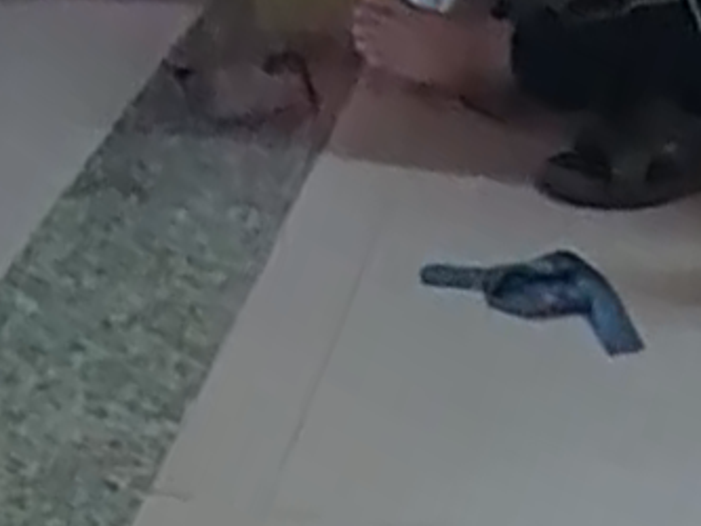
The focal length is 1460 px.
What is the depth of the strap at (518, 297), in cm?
145.6
